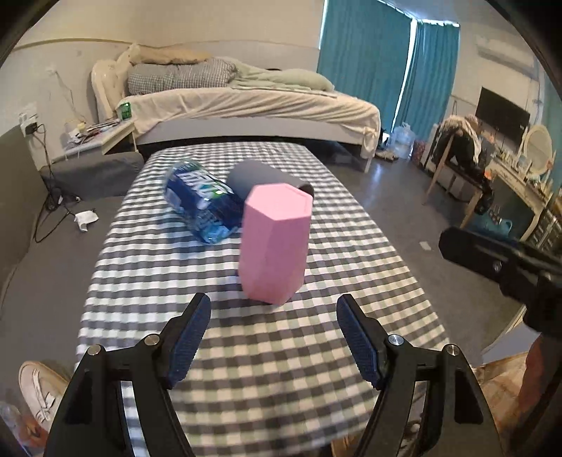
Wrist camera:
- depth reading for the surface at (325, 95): 128.9 cm
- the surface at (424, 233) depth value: 117.8 cm
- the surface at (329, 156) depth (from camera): 180.5 cm
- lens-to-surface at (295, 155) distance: 48.3 cm
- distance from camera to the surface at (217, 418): 11.8 cm
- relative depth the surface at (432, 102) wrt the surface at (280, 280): 189.4 cm
